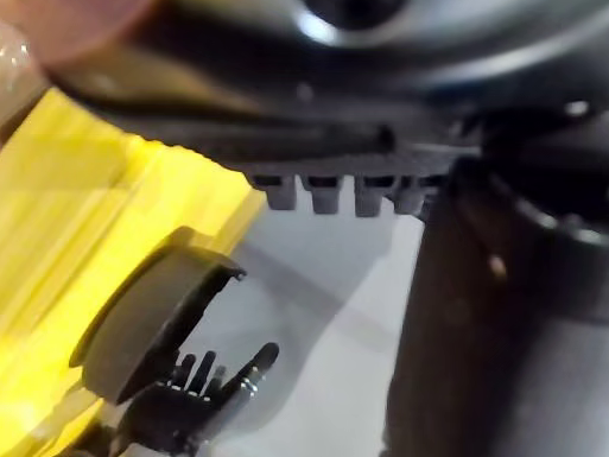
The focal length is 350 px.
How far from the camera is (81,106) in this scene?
2.66 inches

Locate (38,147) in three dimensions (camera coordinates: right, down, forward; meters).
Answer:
(-0.116, -0.035, 0.173)

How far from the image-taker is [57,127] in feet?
0.572

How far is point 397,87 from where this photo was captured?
0.162 ft

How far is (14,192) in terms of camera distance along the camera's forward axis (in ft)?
0.569

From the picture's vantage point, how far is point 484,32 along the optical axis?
1.73 inches

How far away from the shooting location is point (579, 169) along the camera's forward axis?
47mm

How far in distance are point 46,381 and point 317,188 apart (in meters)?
0.276

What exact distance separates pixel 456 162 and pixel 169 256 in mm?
292

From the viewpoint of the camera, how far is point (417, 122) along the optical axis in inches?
2.18

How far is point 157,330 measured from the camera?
28.2 centimetres

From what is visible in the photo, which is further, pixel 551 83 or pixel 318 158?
pixel 318 158

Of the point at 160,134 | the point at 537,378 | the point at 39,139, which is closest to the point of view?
the point at 537,378

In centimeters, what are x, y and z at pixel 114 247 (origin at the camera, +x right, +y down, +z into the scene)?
(-12.0, 1.3, 24.5)

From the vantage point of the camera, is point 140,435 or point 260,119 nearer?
point 260,119

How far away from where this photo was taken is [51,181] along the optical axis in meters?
0.176

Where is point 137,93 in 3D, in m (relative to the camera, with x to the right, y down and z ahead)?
(-0.025, -0.021, 0.059)

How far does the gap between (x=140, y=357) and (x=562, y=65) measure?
12.09 inches

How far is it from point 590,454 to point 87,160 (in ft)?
0.687

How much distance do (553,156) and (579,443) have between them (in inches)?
1.60

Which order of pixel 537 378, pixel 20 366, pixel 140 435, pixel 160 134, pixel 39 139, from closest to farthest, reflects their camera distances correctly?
pixel 537 378
pixel 160 134
pixel 39 139
pixel 20 366
pixel 140 435

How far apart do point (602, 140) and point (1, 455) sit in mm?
381
